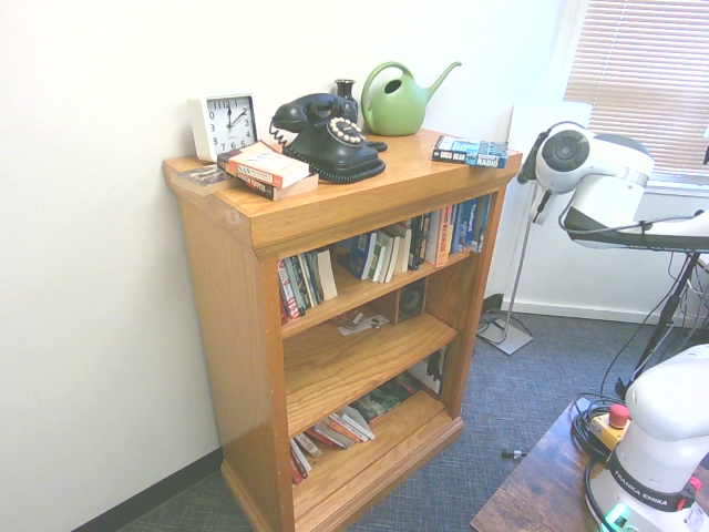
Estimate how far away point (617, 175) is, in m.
0.693
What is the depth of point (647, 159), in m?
0.688
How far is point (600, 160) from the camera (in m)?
0.687
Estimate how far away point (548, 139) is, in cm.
71.2
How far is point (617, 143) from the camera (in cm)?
69.9
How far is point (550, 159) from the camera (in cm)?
70.6
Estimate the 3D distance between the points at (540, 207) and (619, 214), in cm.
17.2
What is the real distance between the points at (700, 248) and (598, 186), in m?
0.170
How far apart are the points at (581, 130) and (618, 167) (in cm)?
16.5
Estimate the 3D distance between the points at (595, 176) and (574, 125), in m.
0.164
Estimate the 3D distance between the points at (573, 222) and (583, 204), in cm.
3.2
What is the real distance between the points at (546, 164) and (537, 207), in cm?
16.4
